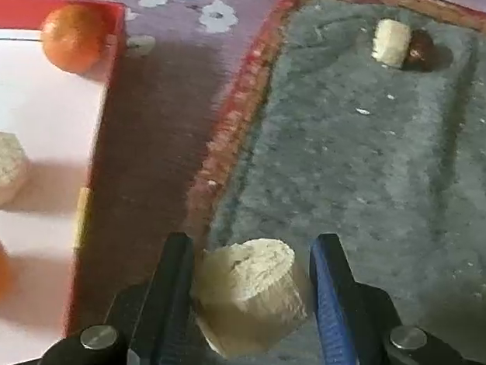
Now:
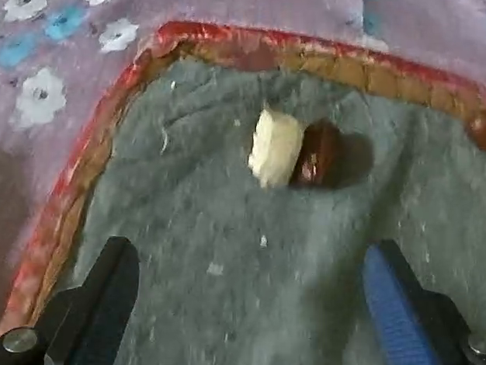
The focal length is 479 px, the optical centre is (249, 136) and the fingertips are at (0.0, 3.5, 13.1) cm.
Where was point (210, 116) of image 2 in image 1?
[346, 25]
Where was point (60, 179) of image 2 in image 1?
[249, 56]
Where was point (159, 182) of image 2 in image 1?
[317, 61]
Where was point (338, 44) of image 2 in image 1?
out of view
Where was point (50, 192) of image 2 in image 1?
[240, 65]
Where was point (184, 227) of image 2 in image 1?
[337, 88]
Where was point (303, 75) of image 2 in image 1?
[400, 8]
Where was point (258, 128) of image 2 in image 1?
[378, 33]
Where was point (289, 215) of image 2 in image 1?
[405, 85]
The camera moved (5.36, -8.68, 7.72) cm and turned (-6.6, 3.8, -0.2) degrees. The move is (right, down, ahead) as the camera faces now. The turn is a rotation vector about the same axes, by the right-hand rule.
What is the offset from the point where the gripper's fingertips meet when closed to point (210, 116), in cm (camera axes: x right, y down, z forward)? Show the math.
Same point in image 1: (346, 25)
Lens distortion: small
Corrected for the turn = (346, 25) rotated by (6.6, -3.8, 0.2) degrees = (317, -33)
Disparity in y = -33 − 116 = -149 px
Pixels from centre = -33 − 136 = -169 px
Depth = (focal length × move down − pixels from centre × move ahead) / disparity = (479 × (-8.68) − (-169) × 7.72) / (-149) = (-4157.72 − (-1304.68)) / (-149) = -2853.04 / (-149) = 19.1 cm
Right of the camera = (x − centre x) × depth / focal length = (210 − 249) × 19.1 / 479 = -1.6 cm
Down from the camera = (y − centre y) × depth / focal length = (116 − 136) × 19.1 / 479 = -0.8 cm
Offset = (right, down, depth) − fingertips = (-1.6, -0.8, 19.1) − (0.0, 3.5, 13.1) = (-1.6, -4.3, 6.0) cm
Between the fingers? no
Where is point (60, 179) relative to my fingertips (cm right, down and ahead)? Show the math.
Same point in image 1: (249, 56)
Lens distortion: noticeable, but triangulation still works here
Corrected for the turn = (249, 56) rotated by (6.6, -3.8, 0.2) degrees = (217, -2)
Disparity in y = -2 − 179 = -181 px
Pixels from centre = -2 − 136 = -138 px
Depth = (focal length × move down − pixels from centre × move ahead) / disparity = (479 × (-8.68) − (-138) × 7.72) / (-181) = (-4157.72 − (-1065.36)) / (-181) = -3092.36 / (-181) = 17.1 cm
Right of the camera ≈ -7.1 cm
Down from the camera ≈ 1.7 cm
Offset = (right, down, depth) − fingertips = (-7.1, 1.7, 17.1) − (0.0, 3.5, 13.1) = (-7.1, -1.8, 4.0) cm
Between the fingers? no
